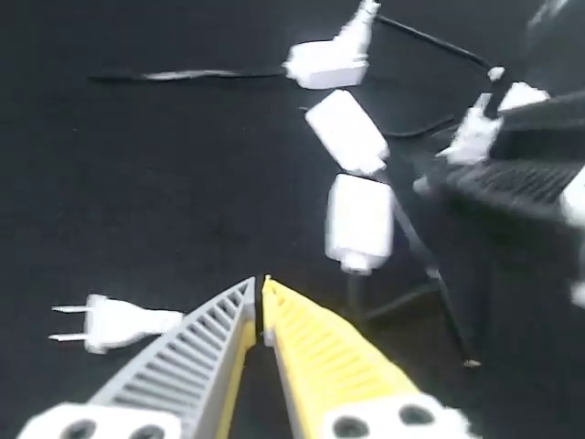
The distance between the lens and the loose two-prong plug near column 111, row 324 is 0.185 m.
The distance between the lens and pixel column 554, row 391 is 0.215 m.
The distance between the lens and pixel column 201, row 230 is 0.229 m.
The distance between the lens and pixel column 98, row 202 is 0.227 m.
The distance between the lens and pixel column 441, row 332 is 0.223 m.
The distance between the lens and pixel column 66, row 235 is 0.214 m.
